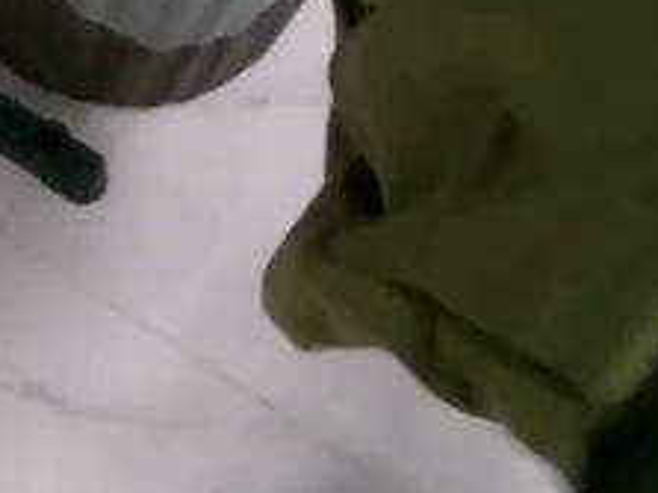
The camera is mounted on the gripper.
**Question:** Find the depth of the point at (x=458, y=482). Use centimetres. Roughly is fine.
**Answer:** 76 centimetres

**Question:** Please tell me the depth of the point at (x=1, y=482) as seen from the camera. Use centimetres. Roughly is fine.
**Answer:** 64 centimetres

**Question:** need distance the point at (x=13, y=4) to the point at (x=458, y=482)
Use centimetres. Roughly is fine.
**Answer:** 48 centimetres

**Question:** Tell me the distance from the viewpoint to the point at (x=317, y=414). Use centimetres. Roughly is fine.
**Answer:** 74 centimetres

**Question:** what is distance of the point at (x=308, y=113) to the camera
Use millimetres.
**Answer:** 847 millimetres

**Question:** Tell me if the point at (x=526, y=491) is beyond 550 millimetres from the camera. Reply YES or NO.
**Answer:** YES

